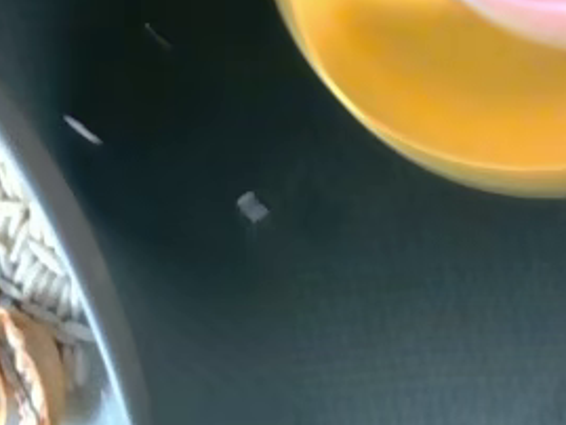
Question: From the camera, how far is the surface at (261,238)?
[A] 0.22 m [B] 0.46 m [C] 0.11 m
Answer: [A] 0.22 m

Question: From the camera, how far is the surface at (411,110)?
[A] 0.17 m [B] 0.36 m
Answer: [A] 0.17 m

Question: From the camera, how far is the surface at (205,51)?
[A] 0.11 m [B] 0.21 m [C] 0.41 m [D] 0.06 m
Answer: [B] 0.21 m

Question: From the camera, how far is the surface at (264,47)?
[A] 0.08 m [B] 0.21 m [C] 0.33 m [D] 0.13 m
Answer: [B] 0.21 m

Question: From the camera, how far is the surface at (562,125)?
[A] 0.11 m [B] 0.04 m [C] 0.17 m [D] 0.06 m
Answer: [C] 0.17 m

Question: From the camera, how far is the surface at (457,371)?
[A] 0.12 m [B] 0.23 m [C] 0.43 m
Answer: [B] 0.23 m

